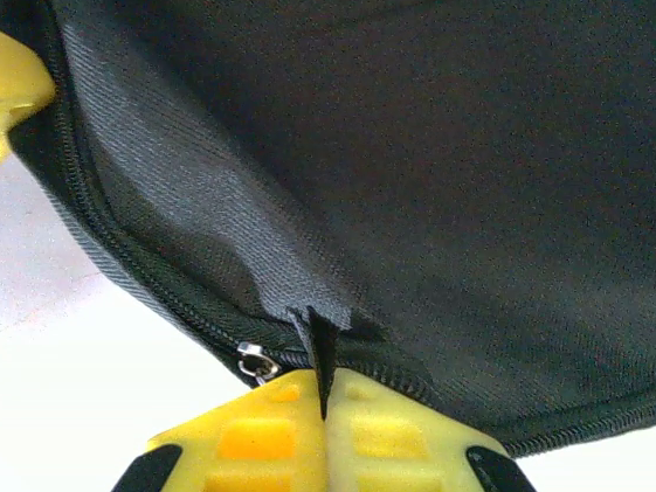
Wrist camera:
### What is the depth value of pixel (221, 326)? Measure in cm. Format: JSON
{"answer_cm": 13.7}

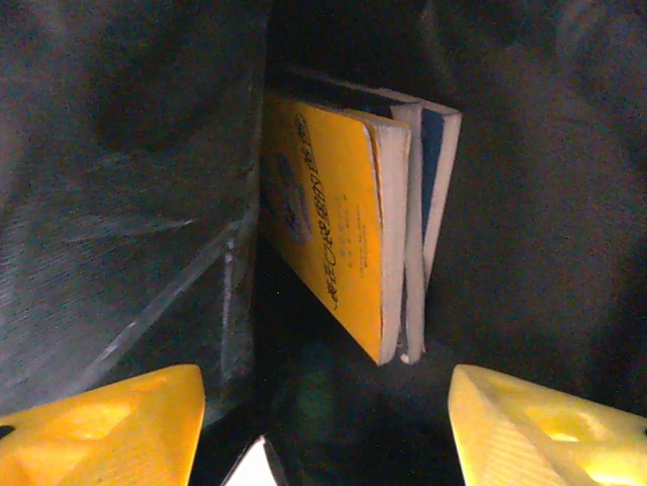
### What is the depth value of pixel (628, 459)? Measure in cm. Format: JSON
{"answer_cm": 5.8}

